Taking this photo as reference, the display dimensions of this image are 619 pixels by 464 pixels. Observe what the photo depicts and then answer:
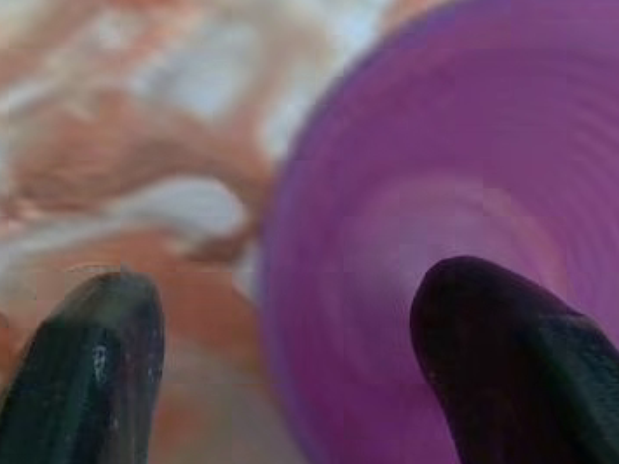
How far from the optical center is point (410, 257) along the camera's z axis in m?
0.15

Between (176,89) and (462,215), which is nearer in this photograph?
(462,215)

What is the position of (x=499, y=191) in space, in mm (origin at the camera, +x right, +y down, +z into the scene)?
(39, -8, 151)

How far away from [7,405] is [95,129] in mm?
142

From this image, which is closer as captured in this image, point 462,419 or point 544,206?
point 462,419

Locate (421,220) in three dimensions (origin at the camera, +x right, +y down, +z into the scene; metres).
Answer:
(0.023, -0.002, 0.150)

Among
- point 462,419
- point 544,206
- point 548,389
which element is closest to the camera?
point 548,389

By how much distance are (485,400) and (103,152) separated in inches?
5.39

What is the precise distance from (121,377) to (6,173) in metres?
0.13

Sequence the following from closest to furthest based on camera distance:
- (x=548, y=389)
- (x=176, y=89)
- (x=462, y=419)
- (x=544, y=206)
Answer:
(x=548, y=389) → (x=462, y=419) → (x=544, y=206) → (x=176, y=89)

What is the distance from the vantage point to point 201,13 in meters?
0.22

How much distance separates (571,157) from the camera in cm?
11.5

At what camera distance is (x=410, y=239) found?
0.489ft

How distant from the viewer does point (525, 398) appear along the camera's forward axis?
0.239 ft

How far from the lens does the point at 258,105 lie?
0.660ft

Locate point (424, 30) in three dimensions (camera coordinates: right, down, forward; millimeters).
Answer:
(15, -27, 99)

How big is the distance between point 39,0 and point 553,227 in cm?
17.2

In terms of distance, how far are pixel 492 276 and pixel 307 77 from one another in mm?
120

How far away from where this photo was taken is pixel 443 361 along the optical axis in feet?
0.34

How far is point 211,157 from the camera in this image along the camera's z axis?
190mm

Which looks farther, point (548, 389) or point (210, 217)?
point (210, 217)

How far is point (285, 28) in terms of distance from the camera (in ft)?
0.72

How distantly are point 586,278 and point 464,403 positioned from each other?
7.3 centimetres
